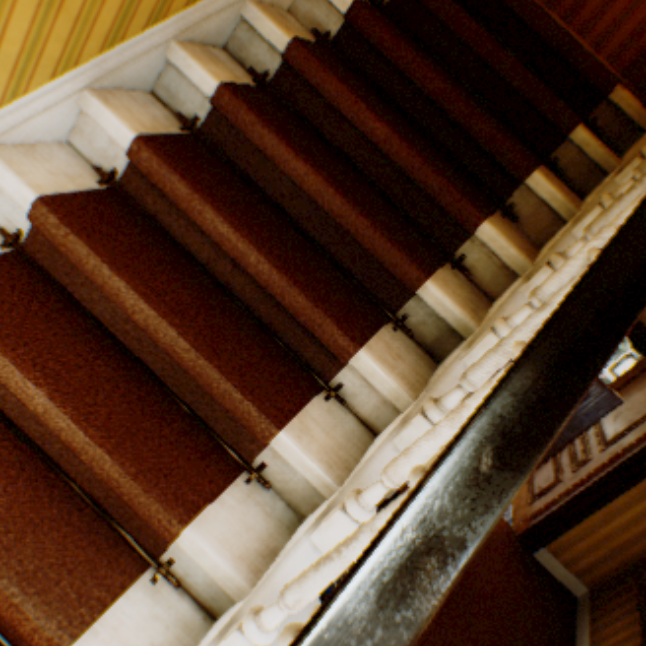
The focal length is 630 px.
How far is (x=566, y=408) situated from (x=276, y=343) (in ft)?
4.40

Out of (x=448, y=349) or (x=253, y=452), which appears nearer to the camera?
(x=253, y=452)

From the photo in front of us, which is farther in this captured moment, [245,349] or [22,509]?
[245,349]

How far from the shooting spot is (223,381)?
199 cm

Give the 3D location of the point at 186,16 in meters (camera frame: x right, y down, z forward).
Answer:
(-0.50, -1.13, 2.46)

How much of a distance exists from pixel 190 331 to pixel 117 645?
0.93 metres

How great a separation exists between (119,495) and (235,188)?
1213 millimetres

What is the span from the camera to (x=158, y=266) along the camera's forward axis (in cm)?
219

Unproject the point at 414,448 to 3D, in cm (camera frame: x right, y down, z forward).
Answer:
(24, 34, 163)

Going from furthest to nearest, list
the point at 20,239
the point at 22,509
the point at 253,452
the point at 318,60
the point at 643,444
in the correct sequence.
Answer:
1. the point at 643,444
2. the point at 318,60
3. the point at 20,239
4. the point at 253,452
5. the point at 22,509

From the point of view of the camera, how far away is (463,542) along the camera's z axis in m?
0.95

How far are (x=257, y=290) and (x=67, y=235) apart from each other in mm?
639

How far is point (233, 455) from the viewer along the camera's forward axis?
208cm

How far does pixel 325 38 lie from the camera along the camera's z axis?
117 inches

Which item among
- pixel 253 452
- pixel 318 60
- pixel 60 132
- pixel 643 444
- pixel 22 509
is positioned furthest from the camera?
pixel 643 444

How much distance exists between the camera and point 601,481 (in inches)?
233

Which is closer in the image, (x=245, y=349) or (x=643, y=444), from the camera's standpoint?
(x=245, y=349)

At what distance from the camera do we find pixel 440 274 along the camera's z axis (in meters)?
2.49

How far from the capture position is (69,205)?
2.14 m

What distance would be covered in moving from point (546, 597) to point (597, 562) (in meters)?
0.66

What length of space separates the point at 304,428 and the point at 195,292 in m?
0.61

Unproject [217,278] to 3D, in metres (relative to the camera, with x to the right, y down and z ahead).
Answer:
(-0.38, -0.15, 2.34)

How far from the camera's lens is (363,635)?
2.82 ft
